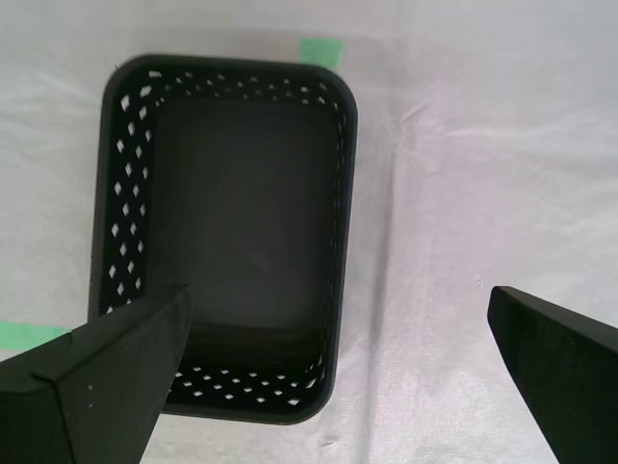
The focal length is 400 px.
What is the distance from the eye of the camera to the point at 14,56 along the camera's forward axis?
266mm

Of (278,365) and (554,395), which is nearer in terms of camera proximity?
(554,395)

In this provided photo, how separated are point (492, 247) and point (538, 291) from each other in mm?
43

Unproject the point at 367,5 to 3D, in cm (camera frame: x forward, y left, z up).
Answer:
(26.0, -3.8, 14.7)

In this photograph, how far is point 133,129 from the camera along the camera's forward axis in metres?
0.238

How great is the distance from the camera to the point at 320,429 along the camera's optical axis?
0.273 m

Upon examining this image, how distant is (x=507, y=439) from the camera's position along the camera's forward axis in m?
0.272

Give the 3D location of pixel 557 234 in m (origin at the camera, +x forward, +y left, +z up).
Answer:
(0.265, -0.163, -0.002)

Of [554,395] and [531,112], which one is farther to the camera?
[531,112]

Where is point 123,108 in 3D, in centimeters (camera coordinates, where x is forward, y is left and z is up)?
(22.3, 10.4, 6.9)

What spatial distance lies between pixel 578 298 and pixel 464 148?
0.125 m

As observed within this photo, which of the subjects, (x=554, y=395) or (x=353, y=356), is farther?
(x=353, y=356)

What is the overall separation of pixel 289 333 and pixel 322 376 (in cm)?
4.6

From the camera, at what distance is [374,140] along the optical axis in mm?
264

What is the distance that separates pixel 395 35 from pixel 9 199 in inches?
11.06

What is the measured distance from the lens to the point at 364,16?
0.854ft

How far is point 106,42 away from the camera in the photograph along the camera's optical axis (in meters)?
0.265

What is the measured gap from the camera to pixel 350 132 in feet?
0.700

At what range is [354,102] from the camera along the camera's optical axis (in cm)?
20.9

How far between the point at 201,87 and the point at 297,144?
0.068m

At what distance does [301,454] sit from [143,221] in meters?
0.188
